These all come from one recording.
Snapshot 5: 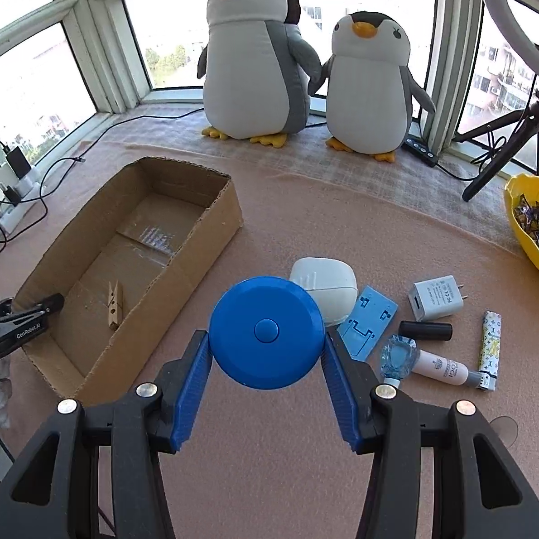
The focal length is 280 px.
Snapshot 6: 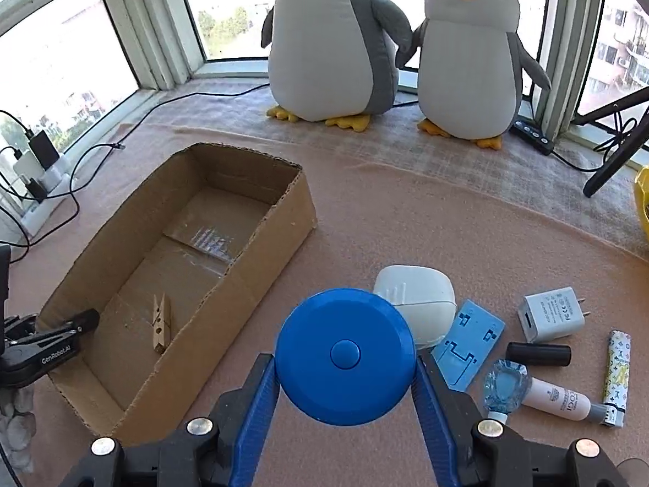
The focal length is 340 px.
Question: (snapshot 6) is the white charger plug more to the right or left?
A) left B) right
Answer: B

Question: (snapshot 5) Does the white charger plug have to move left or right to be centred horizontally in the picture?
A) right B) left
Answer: B

